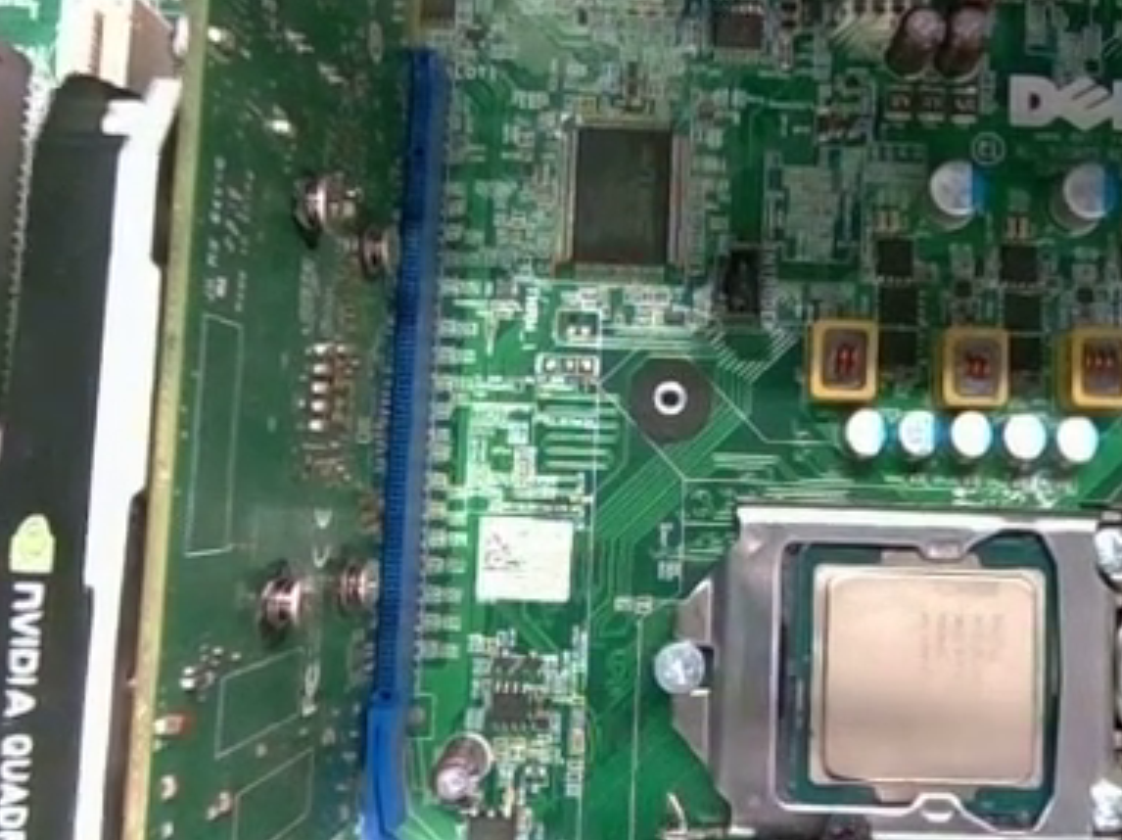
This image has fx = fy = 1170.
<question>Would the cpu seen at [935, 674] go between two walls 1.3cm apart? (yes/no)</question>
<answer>no</answer>
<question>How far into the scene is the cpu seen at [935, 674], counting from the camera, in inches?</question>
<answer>About 6.3in from the camera.</answer>
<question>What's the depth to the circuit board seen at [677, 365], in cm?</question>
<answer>16.8cm from the camera.</answer>
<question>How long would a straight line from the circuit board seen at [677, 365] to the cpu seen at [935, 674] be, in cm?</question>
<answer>5.7cm or so.</answer>
